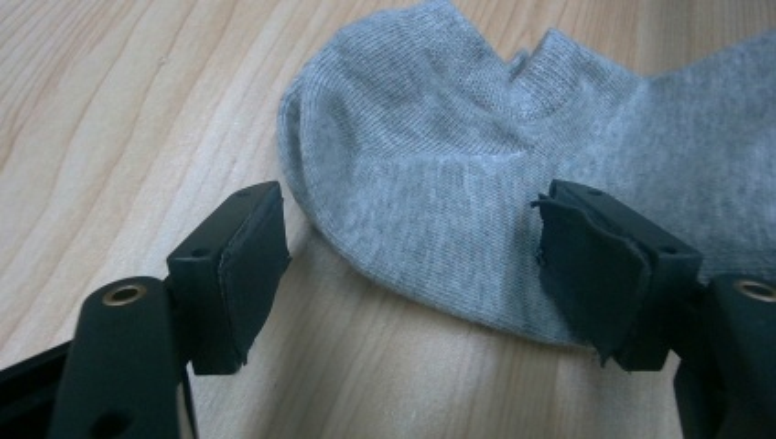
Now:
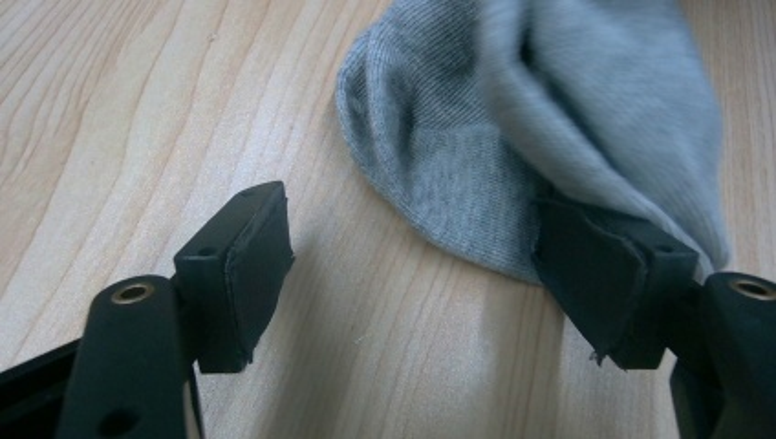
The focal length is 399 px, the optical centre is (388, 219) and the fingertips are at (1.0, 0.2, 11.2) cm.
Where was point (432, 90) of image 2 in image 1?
[378, 117]
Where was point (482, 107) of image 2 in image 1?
[430, 136]
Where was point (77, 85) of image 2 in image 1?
[14, 107]
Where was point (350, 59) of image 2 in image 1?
[296, 84]
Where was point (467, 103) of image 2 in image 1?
[415, 132]
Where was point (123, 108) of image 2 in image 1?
[59, 134]
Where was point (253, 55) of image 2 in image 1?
[203, 81]
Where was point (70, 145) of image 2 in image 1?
out of view
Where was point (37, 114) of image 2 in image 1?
out of view
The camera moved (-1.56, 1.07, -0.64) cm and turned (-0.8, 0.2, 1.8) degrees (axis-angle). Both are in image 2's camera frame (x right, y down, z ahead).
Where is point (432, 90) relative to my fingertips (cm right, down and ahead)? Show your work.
In image 1: (378, 117)
Lens distortion: small
Without the rotation = (378, 117) rotated by (0.8, -0.2, -1.8) degrees = (373, 111)
Parallax in x = 373 − 432 = -59 px
Pixels from centre = 373 − 388 = -15 px
Depth = (focal length × move right − pixels from centre × move ahead) ÷ parallax = (399 × (-1.56) − (-15) × (-0.64)) ÷ (-59) = (-622.44 − 9.6) ÷ (-59) = -632.04 ÷ (-59) = 10.7 cm
Right of the camera = (x − centre x) × depth ÷ focal length = (432 − 388) × 10.7 ÷ 399 = 1.2 cm
Down from the camera = (y − centre y) × depth ÷ focal length = (90 − 219) × 10.7 ÷ 399 = -3.5 cm
From the fingertips = (right, down, depth) − fingertips = (1.2, -3.5, 10.7) − (1.0, 0.2, 11.2) = (0.2, -3.7, -0.5) cm
Would closing now pinch that exact spot? no
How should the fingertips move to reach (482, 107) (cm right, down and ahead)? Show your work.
In image 1: (430, 136)
Lens distortion: small
Without the rotation = (430, 136) rotated by (0.8, -0.2, -1.8) degrees = (426, 129)
Parallax in x = 426 − 482 = -56 px
Pixels from centre = 426 − 388 = 38 px
Depth = (focal length × move right − pixels from centre × move ahead) ÷ parallax = (399 × (-1.56) − 38 × (-0.64)) ÷ (-56) = (-622.44 − (-24.32)) ÷ (-56) = -598.12 ÷ (-56) = 10.7 cm
Right of the camera = (x − centre x) × depth ÷ focal length = (482 − 388) × 10.7 ÷ 399 = 2.5 cm
Down from the camera = (y − centre y) × depth ÷ focal length = (107 − 219) × 10.7 ÷ 399 = -3.0 cm
From the fingertips = (right, down, depth) − fingertips = (2.5, -3.0, 10.7) − (1.0, 0.2, 11.2) = (1.5, -3.2, -0.5) cm
Would closing now pinch that exact spot? no
